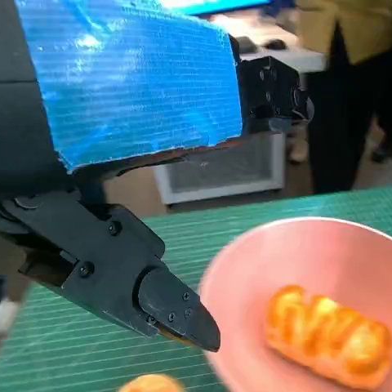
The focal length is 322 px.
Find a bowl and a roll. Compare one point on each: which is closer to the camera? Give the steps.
Bowl: pixel (389, 261), depth ≈ 29.7 cm
Roll: pixel (328, 336), depth ≈ 26.4 cm
Comparison: 26.4 < 29.7
Answer: roll
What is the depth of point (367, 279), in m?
0.312
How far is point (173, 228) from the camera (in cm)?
48.0
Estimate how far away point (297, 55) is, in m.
1.046
